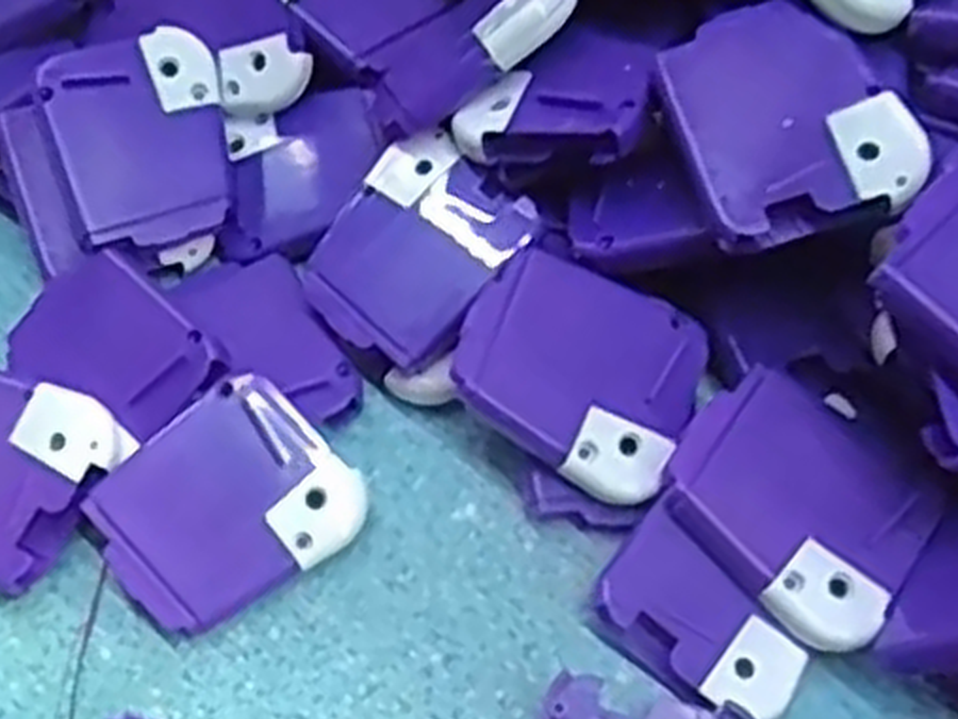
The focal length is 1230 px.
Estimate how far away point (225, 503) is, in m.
0.309
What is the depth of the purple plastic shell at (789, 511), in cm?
30.5
